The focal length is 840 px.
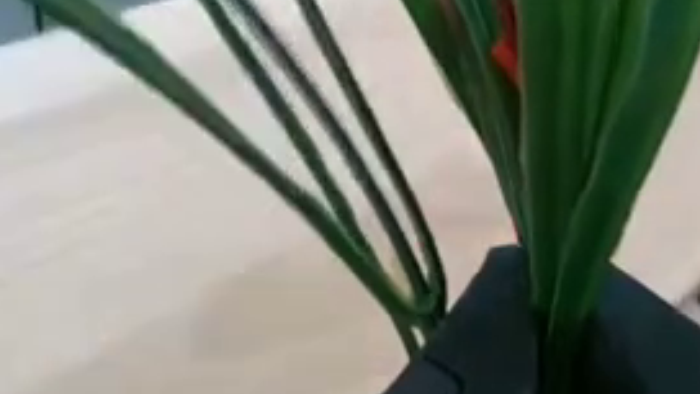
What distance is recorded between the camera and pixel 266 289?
211 mm

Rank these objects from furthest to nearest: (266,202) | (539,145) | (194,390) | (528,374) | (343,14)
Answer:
1. (343,14)
2. (266,202)
3. (194,390)
4. (539,145)
5. (528,374)

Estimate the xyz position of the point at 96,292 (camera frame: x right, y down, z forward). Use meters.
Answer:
(-0.058, 0.022, 0.205)

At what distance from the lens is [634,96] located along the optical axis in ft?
0.285

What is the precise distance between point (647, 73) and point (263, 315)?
0.137 m

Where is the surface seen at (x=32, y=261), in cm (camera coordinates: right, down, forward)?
(-7.4, 1.5, 20.9)

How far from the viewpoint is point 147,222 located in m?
0.221

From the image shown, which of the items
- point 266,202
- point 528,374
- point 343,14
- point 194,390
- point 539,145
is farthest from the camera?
point 343,14

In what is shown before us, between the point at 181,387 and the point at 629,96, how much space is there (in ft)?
0.437

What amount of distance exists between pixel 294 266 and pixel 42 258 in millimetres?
59

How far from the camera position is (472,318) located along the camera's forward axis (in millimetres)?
83

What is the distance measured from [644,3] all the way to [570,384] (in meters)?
0.042

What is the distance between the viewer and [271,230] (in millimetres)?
224

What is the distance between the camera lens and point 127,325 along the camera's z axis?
20.0cm

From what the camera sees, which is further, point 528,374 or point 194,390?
point 194,390

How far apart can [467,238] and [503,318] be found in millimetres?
149

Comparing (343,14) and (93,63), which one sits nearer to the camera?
(93,63)

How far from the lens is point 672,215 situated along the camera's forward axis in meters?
0.247

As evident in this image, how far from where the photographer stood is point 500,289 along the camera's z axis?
0.299ft

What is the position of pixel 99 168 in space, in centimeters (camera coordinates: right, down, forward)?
(-6.6, -0.8, 23.2)

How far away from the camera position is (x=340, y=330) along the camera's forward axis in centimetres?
20.5

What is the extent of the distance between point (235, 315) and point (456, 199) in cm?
7.3

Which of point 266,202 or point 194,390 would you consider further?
point 266,202
